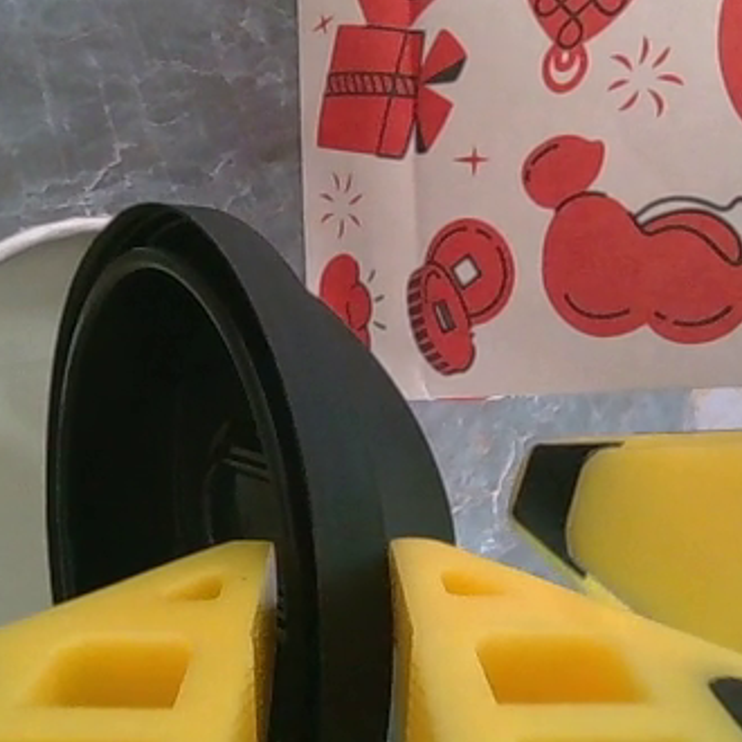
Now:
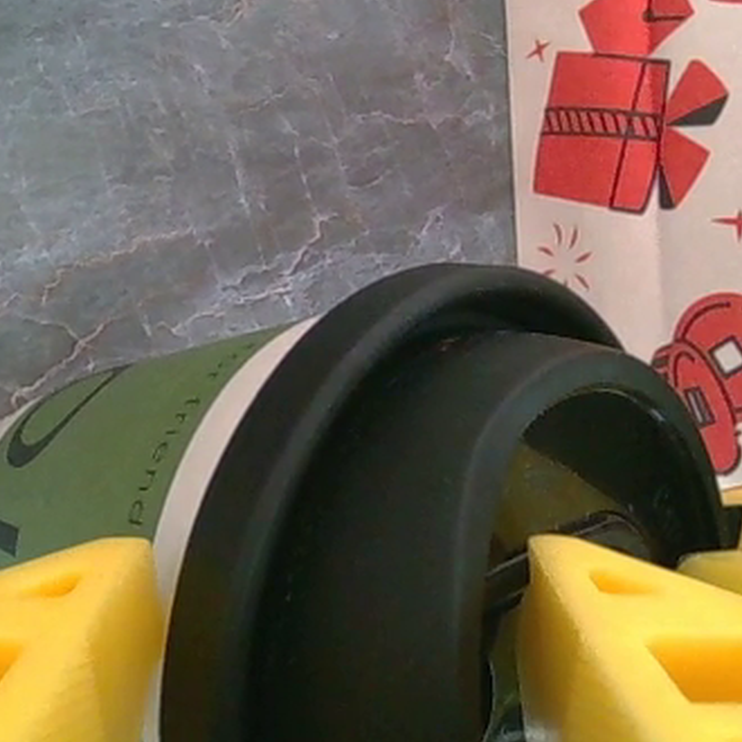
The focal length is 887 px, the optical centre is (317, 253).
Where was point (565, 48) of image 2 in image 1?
[344, 22]
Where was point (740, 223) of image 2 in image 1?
[474, 161]
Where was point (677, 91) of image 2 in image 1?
[430, 55]
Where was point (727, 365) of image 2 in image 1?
[464, 278]
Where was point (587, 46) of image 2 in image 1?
[362, 19]
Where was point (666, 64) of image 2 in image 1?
[422, 33]
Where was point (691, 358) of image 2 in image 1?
[438, 276]
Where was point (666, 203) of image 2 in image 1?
[421, 148]
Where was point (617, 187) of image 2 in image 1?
[383, 137]
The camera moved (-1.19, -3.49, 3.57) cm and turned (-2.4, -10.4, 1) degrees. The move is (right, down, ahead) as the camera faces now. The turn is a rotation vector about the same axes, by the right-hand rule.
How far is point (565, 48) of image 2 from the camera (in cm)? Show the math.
Match in image 1: (344, 22)
Lens distortion: small
Corrected for the turn = (344, 22) rotated by (2.4, 10.4, -1) degrees = (505, -26)
Shift in y = -26 - 48 = -74 px
Pixels from centre = -26 - 253 = -279 px
Depth = (focal length * move down - pixels from centre * move ahead) / shift = (887 * (-3.49) - (-279) * 3.57) / (-74) = (-3095.63 - (-996.03)) / (-74) = -2099.6 / (-74) = 28.4 cm
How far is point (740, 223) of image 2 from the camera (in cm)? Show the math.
Match in image 1: (474, 161)
Lens distortion: small
Corrected for the turn = (474, 161) rotated by (2.4, 10.4, -1) degrees = (647, 113)
Shift in y = 113 - 223 = -110 px
Pixels from centre = 113 - 253 = -140 px
Depth = (focal length * move down - pixels from centre * move ahead) / shift = (887 * (-3.49) - (-140) * 3.57) / (-110) = (-3095.63 - (-499.8)) / (-110) = -2595.83 / (-110) = 23.6 cm
